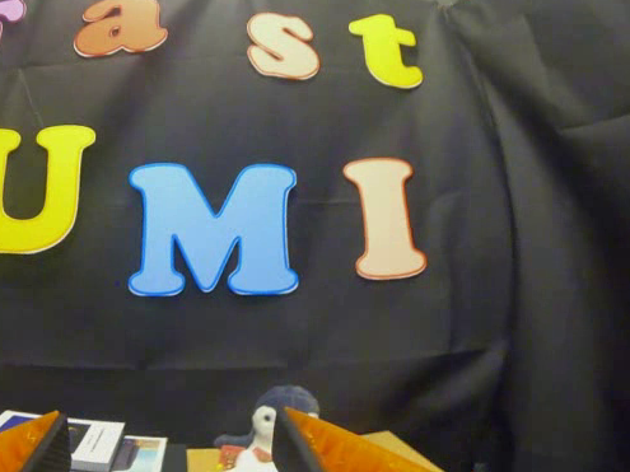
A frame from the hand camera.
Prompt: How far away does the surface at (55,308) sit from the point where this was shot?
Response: Estimated at 0.727 m.

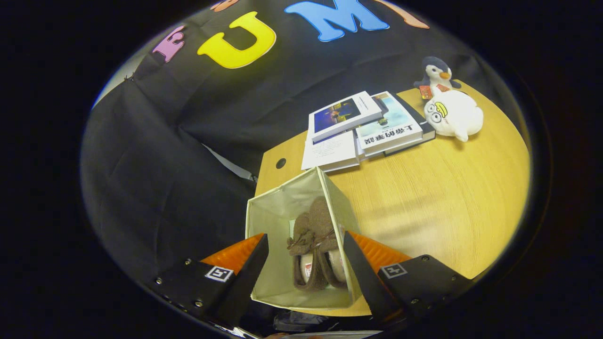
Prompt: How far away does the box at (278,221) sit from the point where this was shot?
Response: Estimated at 0.368 m.

